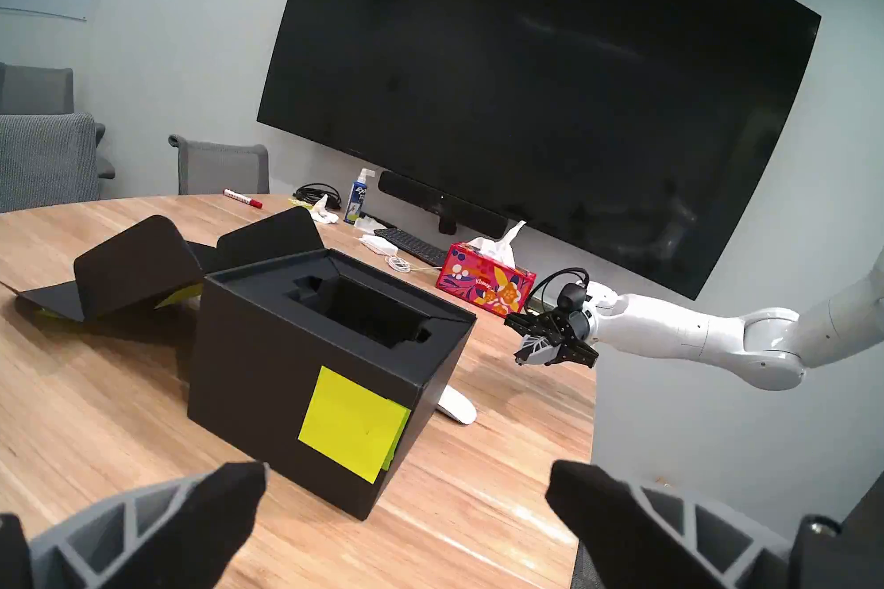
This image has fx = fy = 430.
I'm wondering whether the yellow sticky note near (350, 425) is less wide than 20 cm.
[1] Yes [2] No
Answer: 1
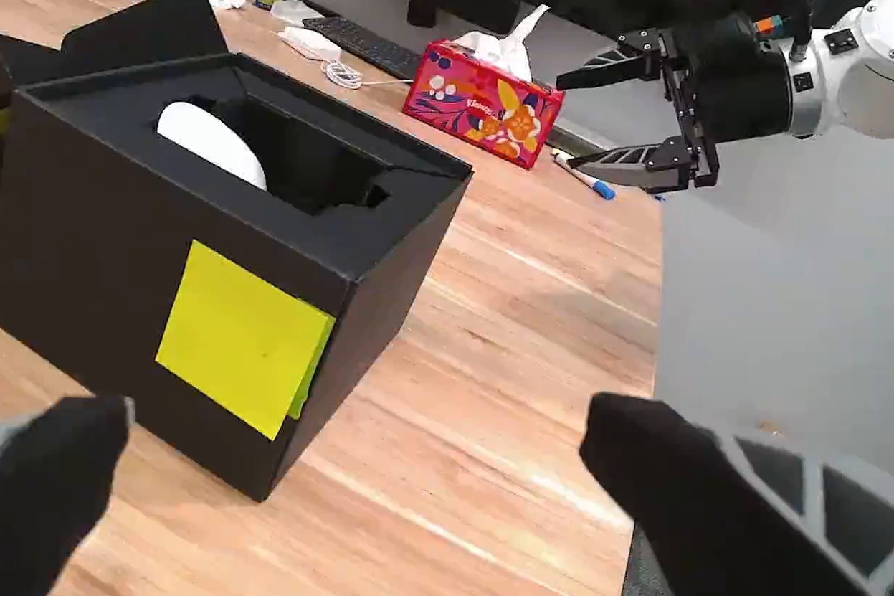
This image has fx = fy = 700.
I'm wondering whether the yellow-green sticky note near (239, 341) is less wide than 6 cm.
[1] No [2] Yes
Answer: 1
